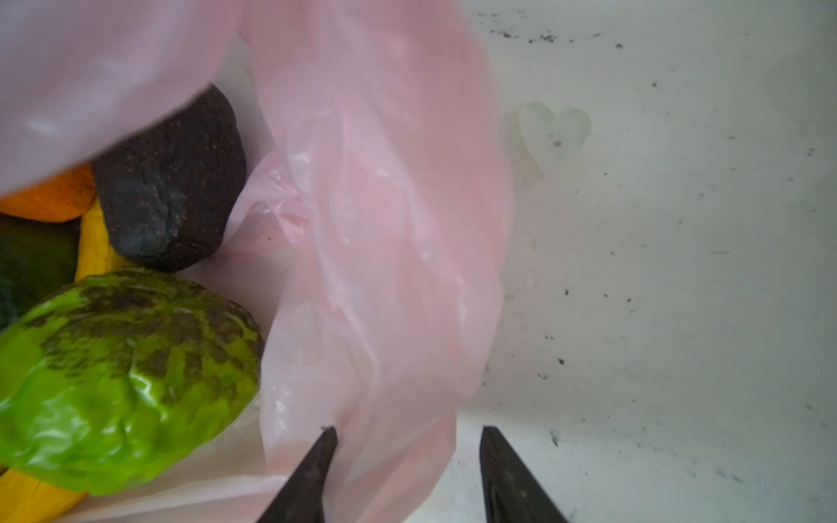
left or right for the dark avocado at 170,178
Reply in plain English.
To center on the dark avocado at 170,178, the arm must translate left.

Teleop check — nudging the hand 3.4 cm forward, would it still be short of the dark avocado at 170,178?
Yes

